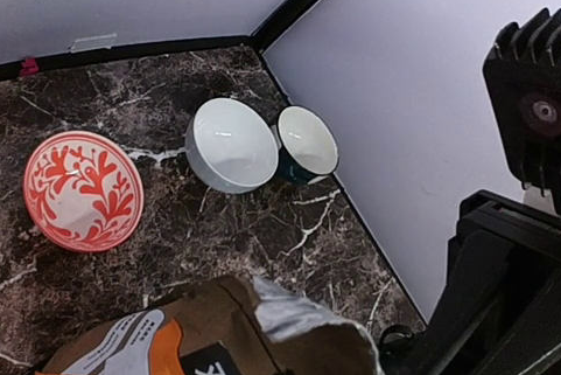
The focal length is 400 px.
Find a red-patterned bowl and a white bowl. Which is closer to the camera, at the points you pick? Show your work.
Red-patterned bowl: at (82, 183), depth ~ 33.8 cm
White bowl: at (230, 143), depth ~ 48.8 cm
Compare the depths: 33.8 < 48.8
Closer to the camera: red-patterned bowl
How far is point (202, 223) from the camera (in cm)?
44.6
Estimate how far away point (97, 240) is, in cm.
31.8
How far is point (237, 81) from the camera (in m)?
0.601
